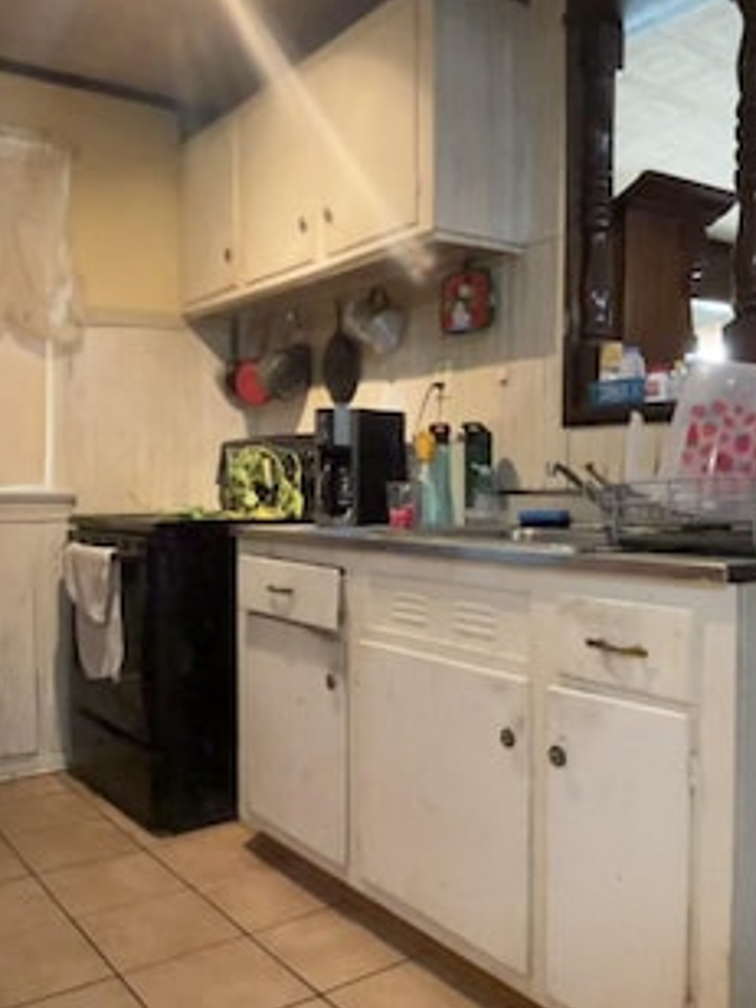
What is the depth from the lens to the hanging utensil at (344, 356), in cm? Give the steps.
Opposite edges: (339, 318), (339, 405)
True size parallel to the image plane ≈ 30.8 cm
Apparent size = 405 - 318 = 87 px
Focal length ≈ 890 px
Depth = focal length * true size / apparent size = 890 * 30.8 / 87 = 315.1 cm
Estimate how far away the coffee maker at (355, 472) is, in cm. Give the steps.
Opposite edges: (360, 407), (360, 525)
True size parallel to the image plane ≈ 34.1 cm
Apparent size = 525 - 407 = 118 px
Depth = focal length * true size / apparent size = 890 * 34.1 / 118 = 257.2 cm
